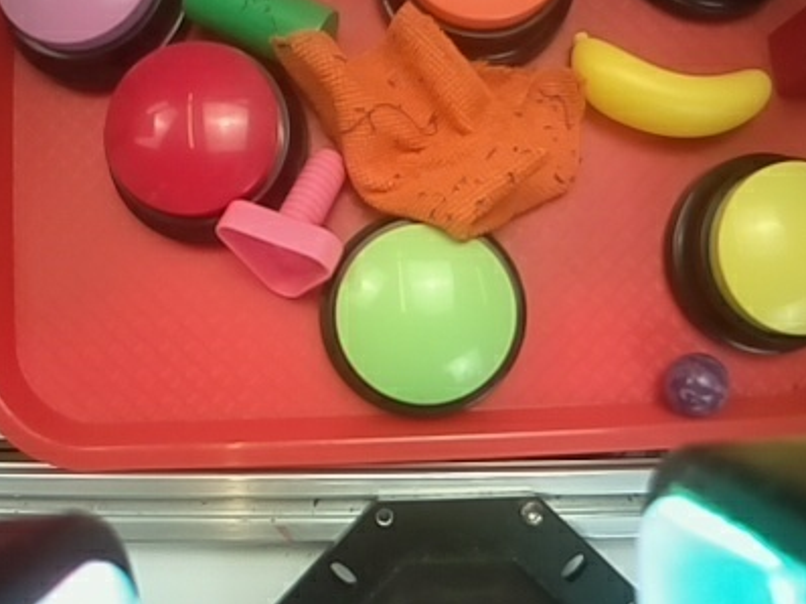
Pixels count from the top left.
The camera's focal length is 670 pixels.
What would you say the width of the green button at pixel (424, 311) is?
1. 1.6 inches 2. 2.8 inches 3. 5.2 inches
2
